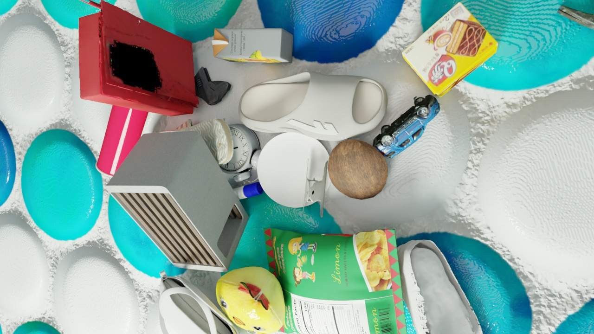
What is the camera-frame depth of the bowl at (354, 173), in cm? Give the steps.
Edge pixels: (327, 169), (388, 169)
Real span across the line of sight: about 9.8 cm
Span in the image = 388 - 327 = 61 px
Focal length: about 430 px
Depth = focal length * real span / span in the image = 430 * 9.8 / 61 = 69.1 cm
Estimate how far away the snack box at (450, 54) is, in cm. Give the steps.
Edge pixels: (419, 77), (481, 24)
Real span across the line of sight: about 11.9 cm
Span in the image = sqrt((481 - 419)^2 + (77 - 24)^2) = 82 px
Depth = focal length * real span / span in the image = 430 * 11.9 / 82 = 62.4 cm
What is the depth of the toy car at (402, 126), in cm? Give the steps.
Edge pixels: (379, 151), (437, 99)
Real span across the line of sight: about 12.0 cm
Span in the image = sqrt((437 - 379)^2 + (151 - 99)^2) = 78 px
Depth = focal length * real span / span in the image = 430 * 12.0 / 78 = 66.2 cm
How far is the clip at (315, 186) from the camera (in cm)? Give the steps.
Edge pixels: (327, 161), (321, 217)
Real span across the line of sight: about 9.6 cm
Span in the image = sqrt((327 - 321)^2 + (217 - 161)^2) = 56 px
Depth = focal length * real span / span in the image = 430 * 9.6 / 56 = 73.7 cm
